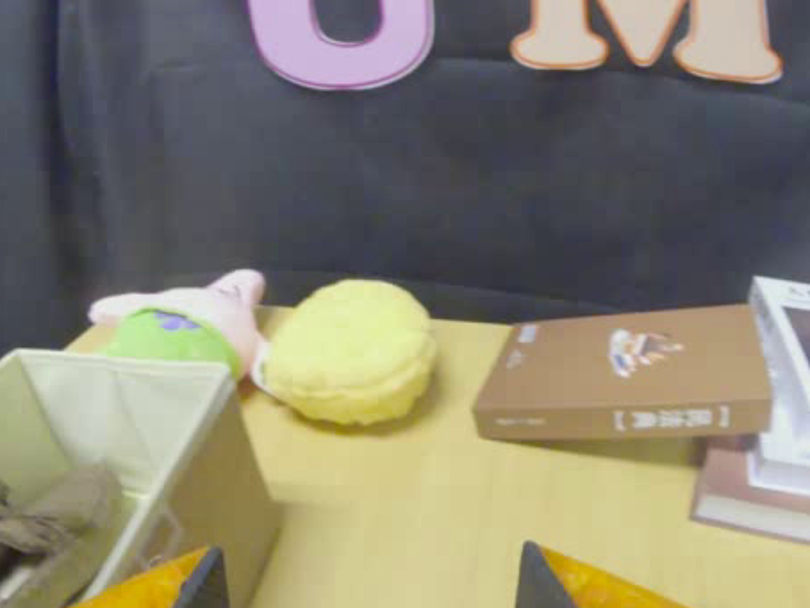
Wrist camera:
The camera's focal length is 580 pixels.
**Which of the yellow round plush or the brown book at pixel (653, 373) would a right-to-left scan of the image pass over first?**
The brown book

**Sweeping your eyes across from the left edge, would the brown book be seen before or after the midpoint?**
After

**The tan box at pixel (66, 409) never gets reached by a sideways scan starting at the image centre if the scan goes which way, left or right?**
Right

